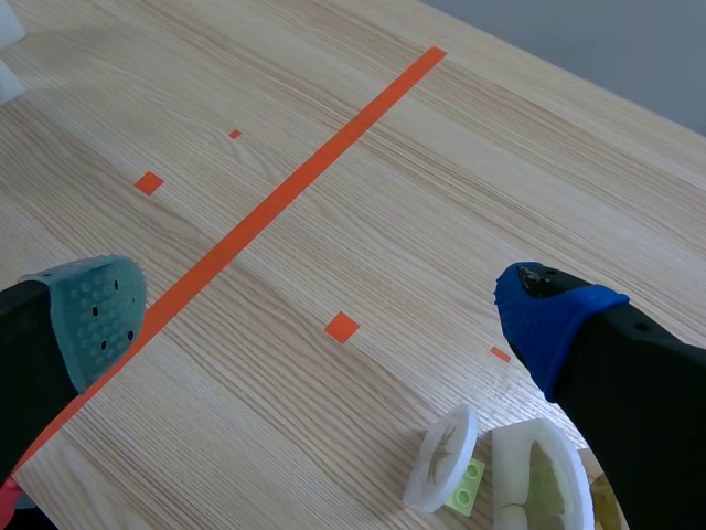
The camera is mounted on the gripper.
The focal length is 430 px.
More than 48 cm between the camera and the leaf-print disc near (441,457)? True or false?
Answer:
false
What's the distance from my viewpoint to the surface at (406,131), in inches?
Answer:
16.7 in
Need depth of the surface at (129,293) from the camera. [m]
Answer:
0.104 m
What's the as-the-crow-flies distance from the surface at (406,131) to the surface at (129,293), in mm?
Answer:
363 mm
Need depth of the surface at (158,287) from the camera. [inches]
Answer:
13.2 in
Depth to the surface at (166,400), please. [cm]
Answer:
29.8 cm
